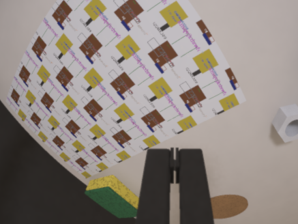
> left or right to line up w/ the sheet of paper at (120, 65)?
That's left.
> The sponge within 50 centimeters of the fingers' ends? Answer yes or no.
Yes.
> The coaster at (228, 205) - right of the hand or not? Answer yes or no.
Yes.
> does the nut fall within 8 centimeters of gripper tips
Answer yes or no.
No.
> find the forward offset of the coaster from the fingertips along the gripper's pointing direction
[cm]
Around 9.7 centimeters forward.
